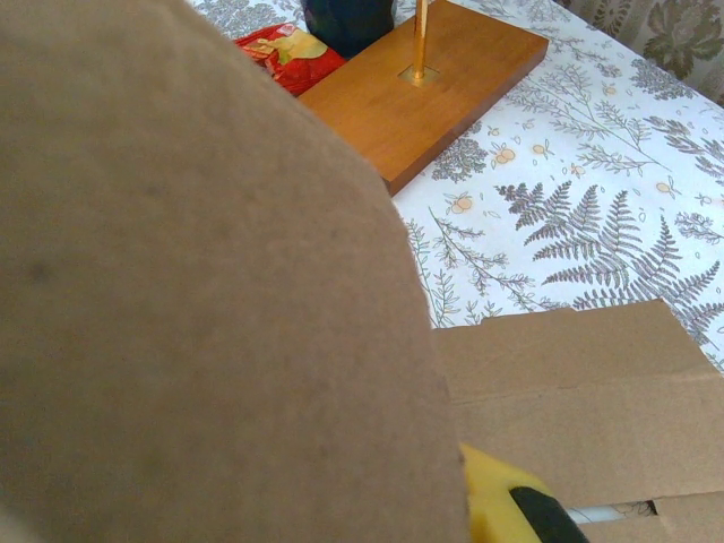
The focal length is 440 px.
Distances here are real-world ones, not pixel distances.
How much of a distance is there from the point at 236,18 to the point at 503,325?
421 mm

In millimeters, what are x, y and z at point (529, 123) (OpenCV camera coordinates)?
(131, -117, 351)

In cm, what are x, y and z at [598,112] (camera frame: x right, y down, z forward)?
(18.8, -12.8, 35.2)

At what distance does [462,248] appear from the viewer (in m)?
0.294

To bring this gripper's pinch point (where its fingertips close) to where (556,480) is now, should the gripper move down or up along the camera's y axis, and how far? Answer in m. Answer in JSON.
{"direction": "down", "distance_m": 0.067}

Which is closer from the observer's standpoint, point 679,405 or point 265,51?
point 679,405

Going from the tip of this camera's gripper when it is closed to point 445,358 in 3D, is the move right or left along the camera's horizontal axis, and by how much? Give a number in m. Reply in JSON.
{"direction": "right", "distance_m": 0.044}

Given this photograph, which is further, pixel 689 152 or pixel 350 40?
pixel 350 40

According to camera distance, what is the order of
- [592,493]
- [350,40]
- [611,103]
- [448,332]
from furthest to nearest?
[350,40]
[611,103]
[448,332]
[592,493]

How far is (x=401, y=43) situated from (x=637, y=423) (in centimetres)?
34.1

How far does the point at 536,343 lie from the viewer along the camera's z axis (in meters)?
0.248

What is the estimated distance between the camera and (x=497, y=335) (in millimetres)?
254

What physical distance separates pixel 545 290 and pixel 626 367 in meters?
0.062

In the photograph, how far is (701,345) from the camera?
0.249 m

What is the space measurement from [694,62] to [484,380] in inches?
13.39

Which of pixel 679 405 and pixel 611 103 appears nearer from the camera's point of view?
pixel 679 405

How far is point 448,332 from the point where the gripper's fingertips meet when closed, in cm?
17.3

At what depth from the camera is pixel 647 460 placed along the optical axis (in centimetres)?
21.4

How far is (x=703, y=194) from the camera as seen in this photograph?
304 millimetres

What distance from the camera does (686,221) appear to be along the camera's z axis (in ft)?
0.962

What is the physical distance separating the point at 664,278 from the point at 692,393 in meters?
0.077

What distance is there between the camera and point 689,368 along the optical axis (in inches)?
9.11

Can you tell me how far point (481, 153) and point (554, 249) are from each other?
3.81 inches

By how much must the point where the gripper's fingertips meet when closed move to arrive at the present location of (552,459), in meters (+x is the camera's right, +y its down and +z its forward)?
(0.092, 0.059, 0.126)

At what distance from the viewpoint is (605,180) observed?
316 mm

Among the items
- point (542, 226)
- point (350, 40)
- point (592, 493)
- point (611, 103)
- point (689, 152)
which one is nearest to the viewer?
point (592, 493)

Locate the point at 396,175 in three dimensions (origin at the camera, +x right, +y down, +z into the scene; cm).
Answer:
(2.2, -6.6, 30.7)
